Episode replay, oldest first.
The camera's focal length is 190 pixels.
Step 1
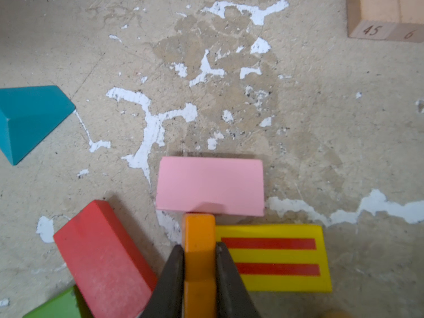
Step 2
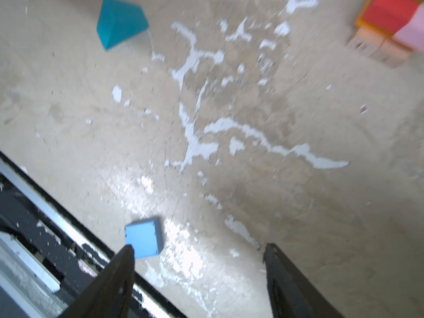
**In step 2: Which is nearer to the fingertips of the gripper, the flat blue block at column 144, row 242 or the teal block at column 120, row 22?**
closer: the flat blue block

